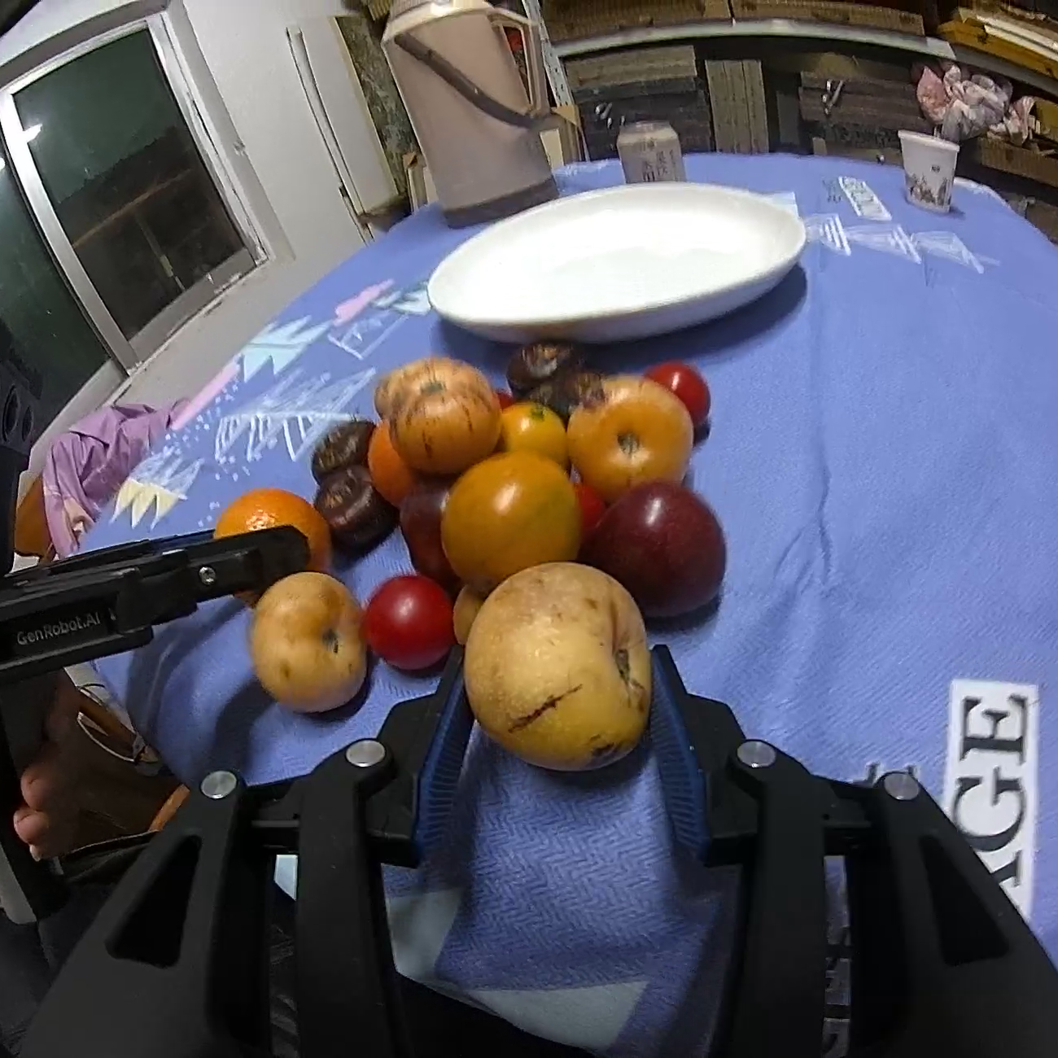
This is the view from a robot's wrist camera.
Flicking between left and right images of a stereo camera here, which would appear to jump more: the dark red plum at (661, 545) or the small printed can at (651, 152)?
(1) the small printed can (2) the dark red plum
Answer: 2
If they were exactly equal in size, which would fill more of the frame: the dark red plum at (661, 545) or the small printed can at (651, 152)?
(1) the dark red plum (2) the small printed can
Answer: 1
